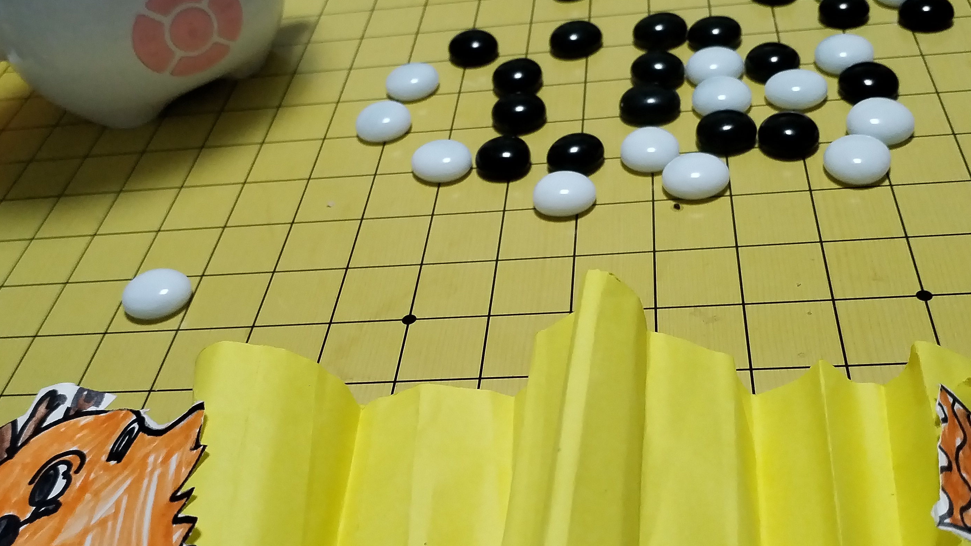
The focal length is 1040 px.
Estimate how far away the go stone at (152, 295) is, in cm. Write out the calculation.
Edges: (122, 294), (191, 294)
Actual size ≈ 2.1 cm
Size in pixels = 191 - 122 = 69 px
Distance = focal length × actual size / size in pixels = 1040 × 2.1 / 69 = 31.7 cm
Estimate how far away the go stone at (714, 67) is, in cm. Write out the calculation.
Edges: (684, 69), (743, 59)
Actual size ≈ 2.1 cm
Size in pixels = √((743 - 684)² + (69 - 59)²) = 60 px
Distance = focal length × actual size / size in pixels = 1040 × 2.1 / 60 = 36.4 cm
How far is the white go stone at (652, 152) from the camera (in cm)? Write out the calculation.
Edges: (620, 149), (679, 150)
Actual size ≈ 1.9 cm
Size in pixels = √((679 - 620)² + (150 - 149)²) = 59 px
Distance = focal length × actual size / size in pixels = 1040 × 1.9 / 59 = 33.5 cm
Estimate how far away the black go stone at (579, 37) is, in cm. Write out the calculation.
Edges: (549, 39), (602, 39)
Actual size ≈ 2.0 cm
Size in pixels = 602 - 549 = 53 px
Distance = focal length × actual size / size in pixels = 1040 × 2.0 / 53 = 39.2 cm
